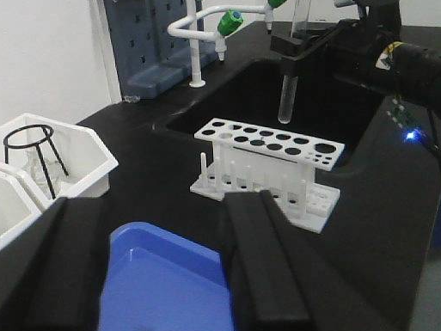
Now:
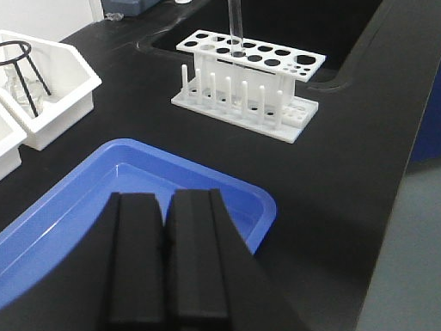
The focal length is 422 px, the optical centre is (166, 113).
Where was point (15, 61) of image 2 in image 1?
[37, 144]
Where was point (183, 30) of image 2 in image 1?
[197, 112]
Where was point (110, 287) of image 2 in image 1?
on the gripper
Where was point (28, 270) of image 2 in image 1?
out of view
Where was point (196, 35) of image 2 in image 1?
[212, 123]
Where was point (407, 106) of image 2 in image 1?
[425, 194]
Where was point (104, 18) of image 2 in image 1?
[122, 100]
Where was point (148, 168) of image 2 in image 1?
[164, 255]
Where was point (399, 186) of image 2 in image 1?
[423, 280]
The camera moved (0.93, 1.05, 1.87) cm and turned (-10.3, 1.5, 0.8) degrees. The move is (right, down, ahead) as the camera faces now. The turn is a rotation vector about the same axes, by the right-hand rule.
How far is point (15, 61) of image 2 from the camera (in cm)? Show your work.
Same point in image 1: (37, 144)
Lens distortion: small
With the camera's turn undone = (37, 144) rotated by (10.3, -1.5, -0.8) degrees = (24, 70)
Shift in x = 24 - 15 = 9 px, too small to triangulate
Depth by eye ~ 63.7 cm
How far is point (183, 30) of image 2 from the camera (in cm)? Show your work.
Same point in image 1: (197, 112)
Lens distortion: small
With the camera's turn undone = (197, 112) rotated by (10.3, -1.5, -0.8) degrees = (186, 35)
Shift in y = 35 - 30 = 5 px, too small to triangulate
Depth by eye ~ 102.4 cm
